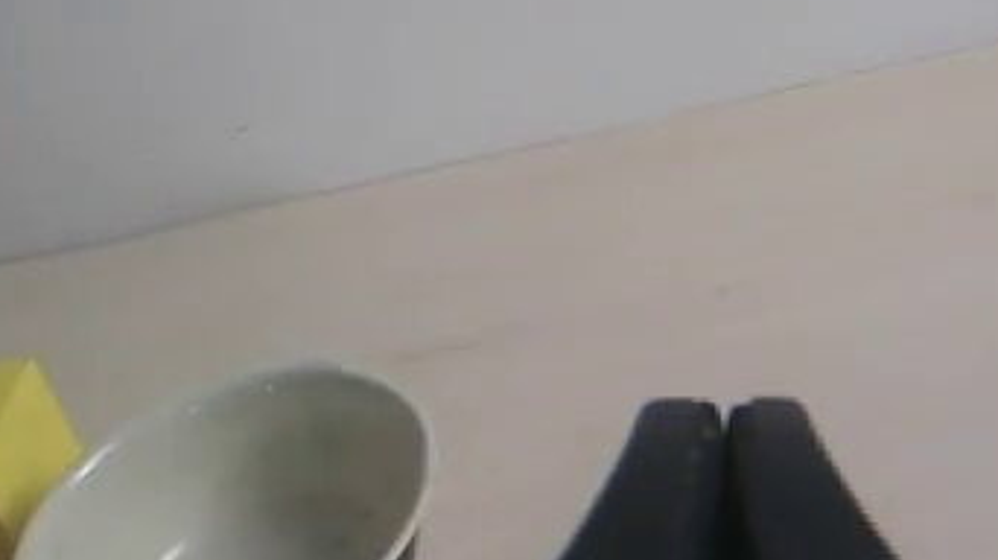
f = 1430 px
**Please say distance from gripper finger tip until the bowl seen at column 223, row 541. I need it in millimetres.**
413 millimetres

